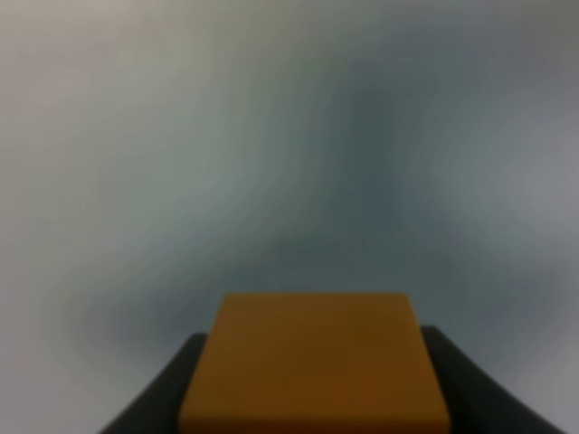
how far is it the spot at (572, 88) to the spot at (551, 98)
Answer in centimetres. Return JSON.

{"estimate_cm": 0.7}

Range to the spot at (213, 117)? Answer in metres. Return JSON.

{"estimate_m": 0.154}

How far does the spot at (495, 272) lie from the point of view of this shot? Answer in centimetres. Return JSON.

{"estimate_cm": 18.9}

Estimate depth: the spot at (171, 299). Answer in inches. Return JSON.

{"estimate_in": 6.7}

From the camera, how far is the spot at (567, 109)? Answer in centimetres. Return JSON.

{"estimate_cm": 17.3}

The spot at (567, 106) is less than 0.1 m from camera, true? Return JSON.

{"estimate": false}

